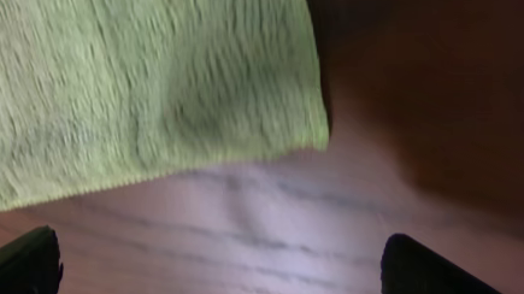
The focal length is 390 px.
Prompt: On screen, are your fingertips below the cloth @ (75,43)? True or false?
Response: True

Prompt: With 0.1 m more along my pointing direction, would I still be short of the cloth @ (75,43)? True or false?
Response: False

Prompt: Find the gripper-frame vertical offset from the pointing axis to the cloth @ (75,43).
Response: Up by 0.036 m

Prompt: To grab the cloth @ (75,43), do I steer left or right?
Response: Left

